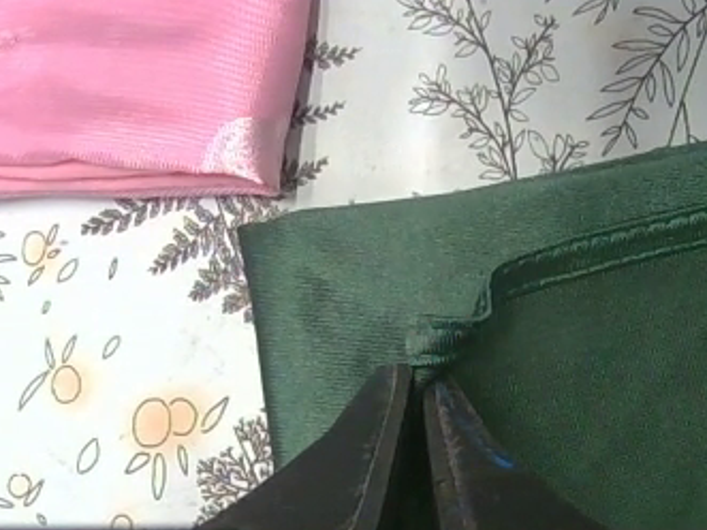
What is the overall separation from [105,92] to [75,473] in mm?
87

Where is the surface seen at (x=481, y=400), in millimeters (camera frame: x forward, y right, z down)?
(163, 25, 27)

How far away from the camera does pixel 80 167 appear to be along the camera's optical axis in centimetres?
19.1

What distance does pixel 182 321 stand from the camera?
0.194 metres

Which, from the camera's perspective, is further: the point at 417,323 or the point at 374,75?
the point at 374,75

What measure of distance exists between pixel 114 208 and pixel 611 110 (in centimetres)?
11.5

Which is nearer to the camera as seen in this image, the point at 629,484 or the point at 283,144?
the point at 629,484

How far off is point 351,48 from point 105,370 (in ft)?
0.304

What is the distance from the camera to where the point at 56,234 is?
0.206m

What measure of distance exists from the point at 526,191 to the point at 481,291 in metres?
0.022

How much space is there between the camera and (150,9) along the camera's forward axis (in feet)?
0.650

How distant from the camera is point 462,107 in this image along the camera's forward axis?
180mm

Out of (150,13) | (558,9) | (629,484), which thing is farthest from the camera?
(150,13)

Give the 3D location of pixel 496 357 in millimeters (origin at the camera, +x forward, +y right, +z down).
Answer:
(163, 28, 18)

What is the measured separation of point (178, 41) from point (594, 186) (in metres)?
0.097

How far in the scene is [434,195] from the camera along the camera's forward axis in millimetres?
172

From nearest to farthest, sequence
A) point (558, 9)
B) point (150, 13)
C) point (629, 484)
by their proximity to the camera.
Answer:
point (629, 484) → point (558, 9) → point (150, 13)

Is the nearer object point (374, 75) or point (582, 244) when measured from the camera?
point (582, 244)

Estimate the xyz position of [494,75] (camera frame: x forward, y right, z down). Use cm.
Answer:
(17.9, 3.0, -4.0)

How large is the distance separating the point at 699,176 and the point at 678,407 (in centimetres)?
4.4

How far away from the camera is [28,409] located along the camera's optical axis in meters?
0.203

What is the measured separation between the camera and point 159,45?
192 mm

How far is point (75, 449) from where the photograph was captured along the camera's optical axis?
19.8 cm
